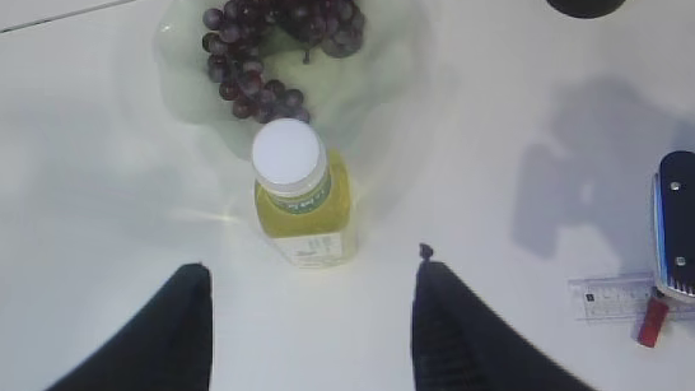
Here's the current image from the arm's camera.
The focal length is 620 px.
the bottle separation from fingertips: 216 mm
